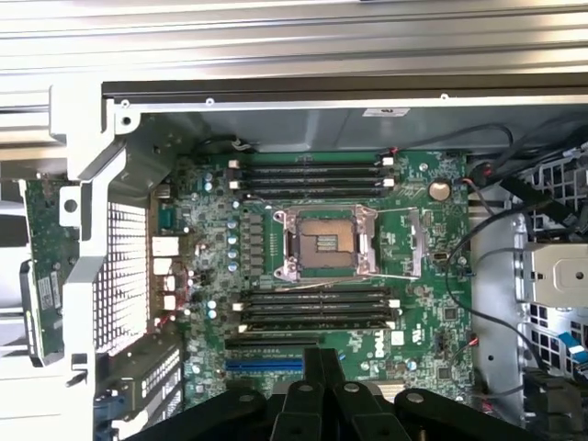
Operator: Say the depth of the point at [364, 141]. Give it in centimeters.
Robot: 32.4
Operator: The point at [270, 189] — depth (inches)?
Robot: 14.1
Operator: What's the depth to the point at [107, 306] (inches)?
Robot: 9.6
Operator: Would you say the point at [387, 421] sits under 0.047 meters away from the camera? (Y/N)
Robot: N
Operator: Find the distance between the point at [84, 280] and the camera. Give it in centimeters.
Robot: 20.7
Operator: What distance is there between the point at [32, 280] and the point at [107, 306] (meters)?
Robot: 0.096
